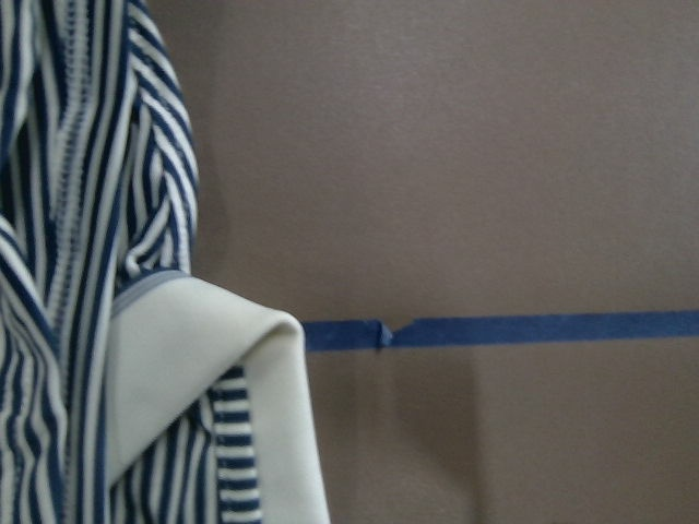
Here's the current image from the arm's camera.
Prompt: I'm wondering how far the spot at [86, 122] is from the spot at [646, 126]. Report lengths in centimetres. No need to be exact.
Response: 20

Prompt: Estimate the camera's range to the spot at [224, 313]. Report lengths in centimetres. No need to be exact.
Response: 14

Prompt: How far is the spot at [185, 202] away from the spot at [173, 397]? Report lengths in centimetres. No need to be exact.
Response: 6

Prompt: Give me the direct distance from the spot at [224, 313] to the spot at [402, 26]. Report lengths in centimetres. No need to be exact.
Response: 12

